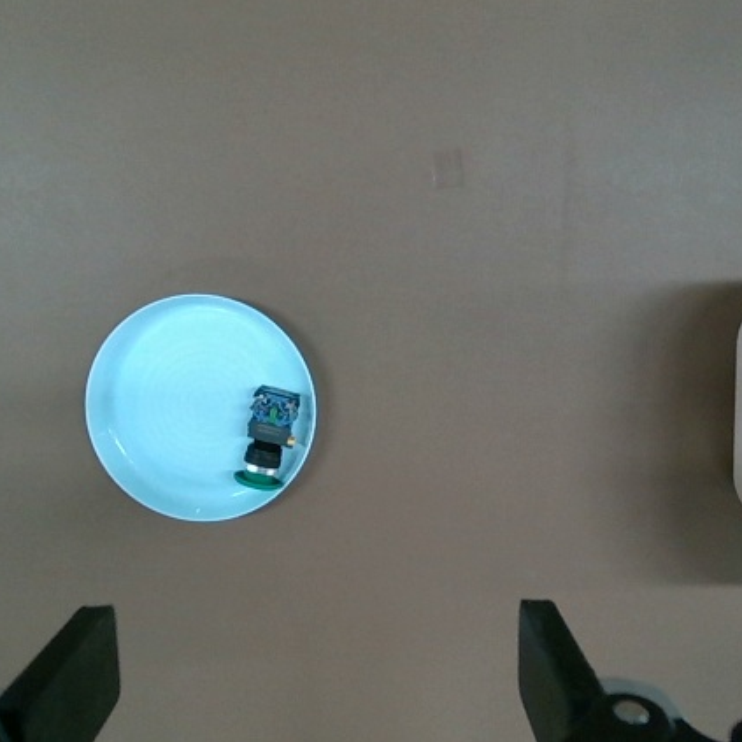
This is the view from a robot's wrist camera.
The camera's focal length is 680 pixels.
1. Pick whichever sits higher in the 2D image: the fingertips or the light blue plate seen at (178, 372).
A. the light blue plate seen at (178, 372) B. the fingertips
A
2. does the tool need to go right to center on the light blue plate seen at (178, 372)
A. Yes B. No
B
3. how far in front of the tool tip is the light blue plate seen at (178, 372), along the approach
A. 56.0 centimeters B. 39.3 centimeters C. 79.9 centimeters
B
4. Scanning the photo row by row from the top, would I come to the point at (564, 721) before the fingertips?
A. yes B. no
B
